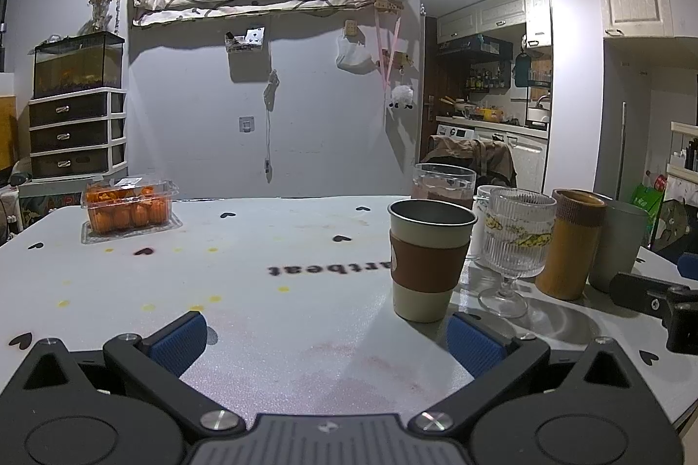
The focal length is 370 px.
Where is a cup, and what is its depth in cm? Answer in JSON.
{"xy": [429, 231], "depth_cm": 29.9}
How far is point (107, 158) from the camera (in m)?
1.028
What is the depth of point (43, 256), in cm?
43.2
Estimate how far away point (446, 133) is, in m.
3.194
